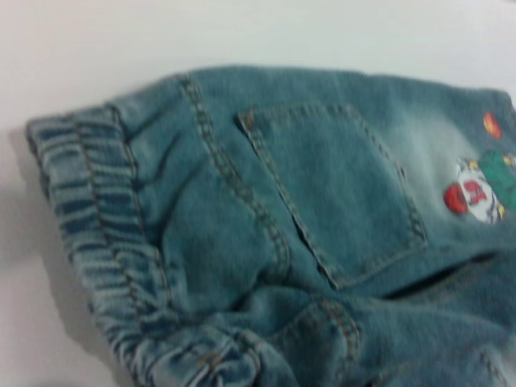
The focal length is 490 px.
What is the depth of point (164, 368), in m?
0.180
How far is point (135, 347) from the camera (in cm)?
18.6
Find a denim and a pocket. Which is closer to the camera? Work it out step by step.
Denim: at (271, 226), depth ~ 22.9 cm
Pocket: at (339, 179), depth ~ 30.3 cm
Comparison: 22.9 < 30.3
Closer: denim
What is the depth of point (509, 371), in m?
0.297
